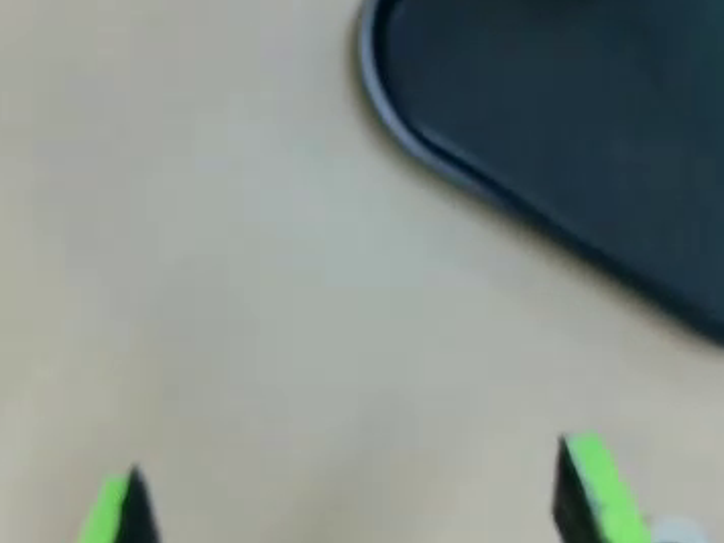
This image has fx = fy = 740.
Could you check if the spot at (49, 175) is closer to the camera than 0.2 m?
nope
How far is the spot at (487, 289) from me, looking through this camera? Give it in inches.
12.1 in
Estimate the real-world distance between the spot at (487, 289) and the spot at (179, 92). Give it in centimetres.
14.9 cm
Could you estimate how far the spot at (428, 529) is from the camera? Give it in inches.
11.8 in
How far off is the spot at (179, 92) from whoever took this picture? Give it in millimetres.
284 mm
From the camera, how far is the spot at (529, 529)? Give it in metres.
0.310 m
